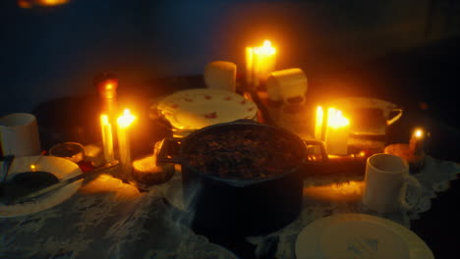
Input: Is the breadth of the white ceramic mug at pixel 388,183 smaller than 0.21 meters? (Y/N)
Output: Y
Input: What is the maximum extent of the lit candle at pixel 125,142? Use meters.
Output: 0.14 meters
Input: Can I get the width of the lit candle at pixel 125,142? Use meters.
Output: 0.02 meters
Input: how big is the white plate at pixel 204,108 lengthwise
Use meters.
Output: 0.24 meters
Input: The food in pot at pixel 244,154, length end to end? Use meters.
Output: 0.21 meters
Input: How wide should I open the fingers to get around the black cooking pot at pixel 239,193? Use meters.
Output: 0.25 meters
Input: Identify the one closer to the camera: the white plate at pixel 204,108 or the food in pot at pixel 244,154.
Output: The food in pot
